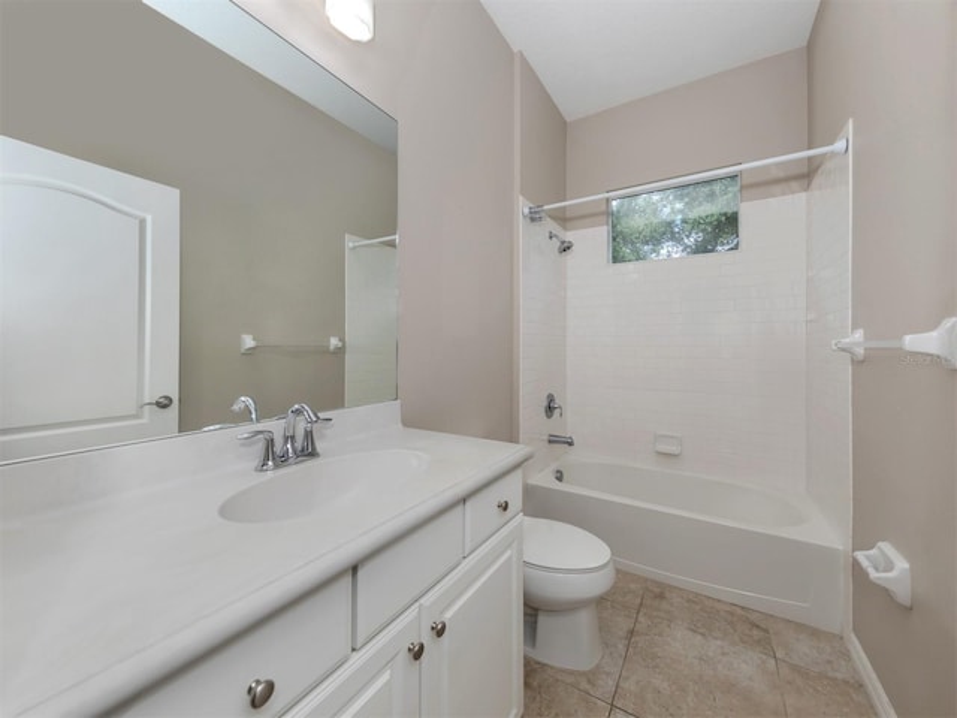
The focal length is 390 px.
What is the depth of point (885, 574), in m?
1.103
